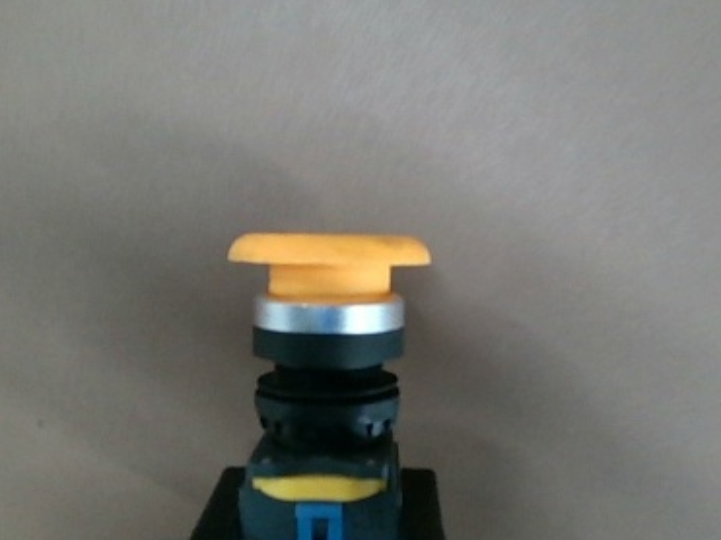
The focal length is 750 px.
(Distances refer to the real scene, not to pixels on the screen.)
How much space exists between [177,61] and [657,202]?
0.115 metres

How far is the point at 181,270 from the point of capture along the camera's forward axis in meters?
0.178

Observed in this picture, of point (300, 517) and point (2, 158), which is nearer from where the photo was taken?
point (300, 517)

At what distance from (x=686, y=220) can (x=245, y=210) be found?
0.336 feet

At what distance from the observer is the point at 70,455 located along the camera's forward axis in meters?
0.186

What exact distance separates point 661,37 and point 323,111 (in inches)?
3.09

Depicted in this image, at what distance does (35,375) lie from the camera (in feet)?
0.601

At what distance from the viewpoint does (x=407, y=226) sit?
0.174 meters

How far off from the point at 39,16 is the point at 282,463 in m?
0.116

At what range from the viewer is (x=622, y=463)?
7.09 inches

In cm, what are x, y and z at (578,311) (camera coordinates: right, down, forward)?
(5.1, 1.0, 17.5)

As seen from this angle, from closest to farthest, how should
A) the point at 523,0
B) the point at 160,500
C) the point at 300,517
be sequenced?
the point at 300,517
the point at 523,0
the point at 160,500

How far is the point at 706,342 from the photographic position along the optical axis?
17.5cm

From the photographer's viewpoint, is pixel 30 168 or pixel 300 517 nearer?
pixel 300 517

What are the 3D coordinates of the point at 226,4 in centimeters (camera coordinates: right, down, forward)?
(-3.0, -6.0, 16.9)

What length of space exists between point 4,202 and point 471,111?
0.364 feet

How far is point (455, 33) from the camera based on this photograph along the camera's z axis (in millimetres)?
168

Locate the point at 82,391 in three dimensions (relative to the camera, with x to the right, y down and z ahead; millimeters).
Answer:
(-67, 29, 183)

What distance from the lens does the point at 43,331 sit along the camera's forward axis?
18.2 cm

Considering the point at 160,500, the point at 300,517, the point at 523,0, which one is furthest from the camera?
the point at 160,500

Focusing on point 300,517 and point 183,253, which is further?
point 183,253

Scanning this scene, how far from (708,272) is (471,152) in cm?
6.2

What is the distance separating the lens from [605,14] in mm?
166
